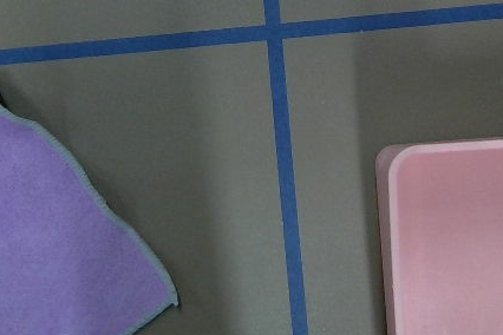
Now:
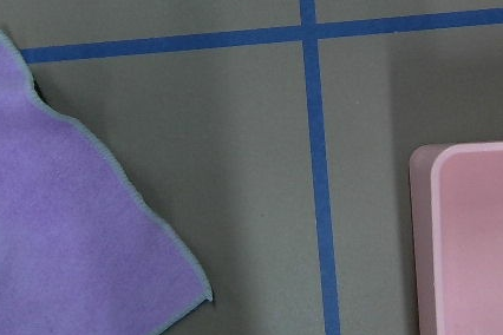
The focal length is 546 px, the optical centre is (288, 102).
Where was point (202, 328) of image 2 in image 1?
[168, 333]
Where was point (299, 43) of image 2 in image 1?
[263, 42]
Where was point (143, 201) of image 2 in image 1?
[106, 205]
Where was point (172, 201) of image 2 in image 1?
[137, 204]
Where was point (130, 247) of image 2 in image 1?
[94, 252]
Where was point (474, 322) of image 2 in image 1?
[441, 322]
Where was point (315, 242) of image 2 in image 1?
[282, 244]
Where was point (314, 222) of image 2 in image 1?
[281, 224]
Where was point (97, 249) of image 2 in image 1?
[60, 254]
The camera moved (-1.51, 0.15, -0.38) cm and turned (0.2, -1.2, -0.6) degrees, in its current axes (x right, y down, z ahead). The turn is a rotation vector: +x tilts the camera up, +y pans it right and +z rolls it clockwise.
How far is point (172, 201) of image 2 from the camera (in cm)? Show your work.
Match in image 1: (137, 204)
Lens distortion: small
With the camera's turn undone = (137, 204) rotated by (-0.2, 1.2, 0.6) degrees = (148, 204)
Shift in x = 148 - 172 = -24 px
Pixels from centre = 148 - 288 = -140 px
Depth = (focal length · move right - pixels from centre · move ahead) / shift = (546 · (-1.51) - (-140) · (-0.38)) / (-24) = (-824.46 - 53.2) / (-24) = -877.66 / (-24) = 36.6 cm
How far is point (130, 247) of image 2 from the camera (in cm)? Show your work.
Match in image 1: (94, 252)
Lens distortion: small
With the camera's turn undone = (94, 252) rotated by (-0.2, 1.2, 0.6) degrees = (105, 251)
Shift in x = 105 - 130 = -25 px
Pixels from centre = 105 - 288 = -183 px
Depth = (focal length · move right - pixels from centre · move ahead) / shift = (546 · (-1.51) - (-183) · (-0.38)) / (-25) = (-824.46 - 69.54) / (-25) = -894 / (-25) = 35.8 cm
